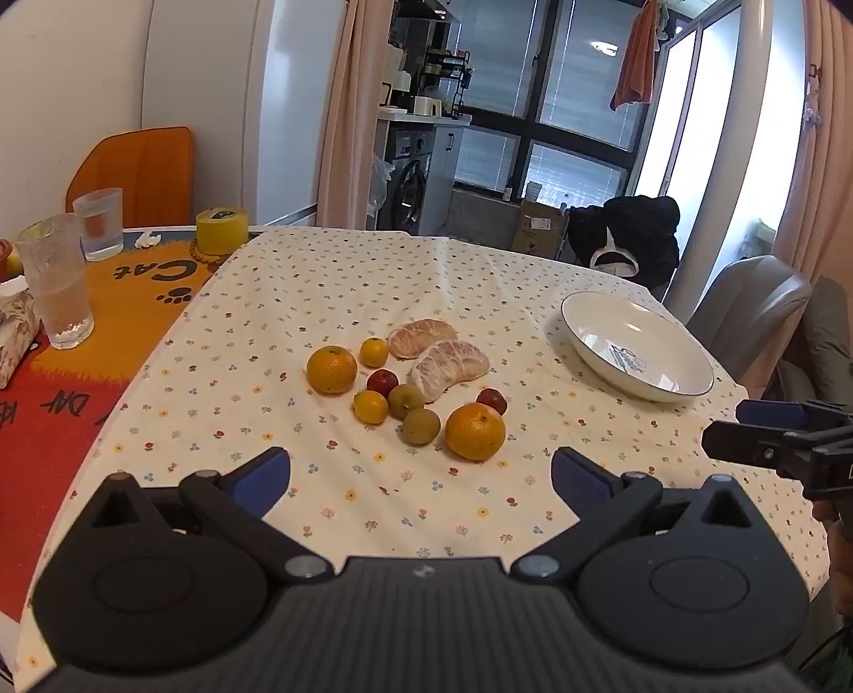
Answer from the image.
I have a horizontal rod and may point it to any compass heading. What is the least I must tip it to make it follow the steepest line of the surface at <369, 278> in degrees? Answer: 0
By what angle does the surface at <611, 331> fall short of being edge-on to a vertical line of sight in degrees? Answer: 71
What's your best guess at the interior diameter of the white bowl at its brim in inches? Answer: 7.6
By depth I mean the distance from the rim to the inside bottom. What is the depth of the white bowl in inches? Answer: 1.3
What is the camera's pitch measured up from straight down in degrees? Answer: 56
